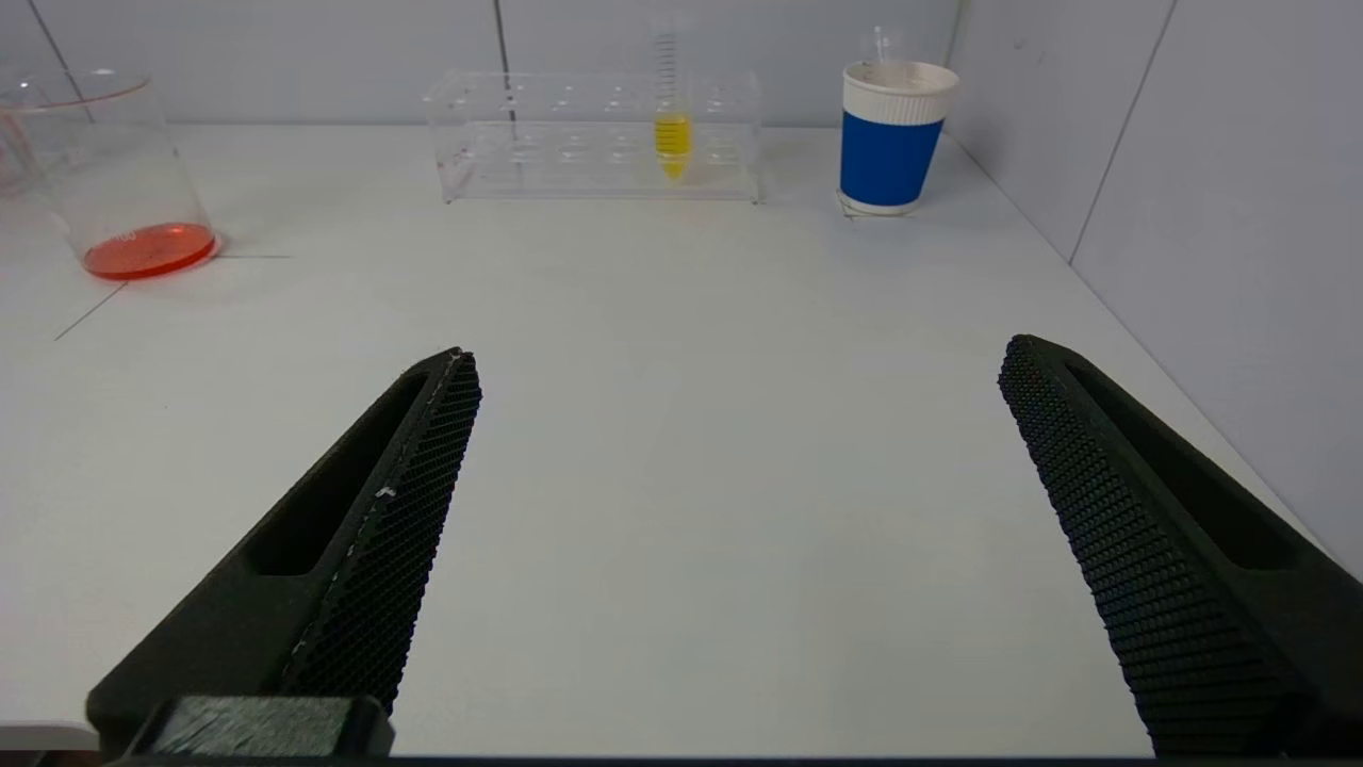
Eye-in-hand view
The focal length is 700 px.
the blue paper cup at [897, 92] grasp width - 6.2 centimeters.
the blue paper cup at [897, 92] span - 10.9 centimeters.
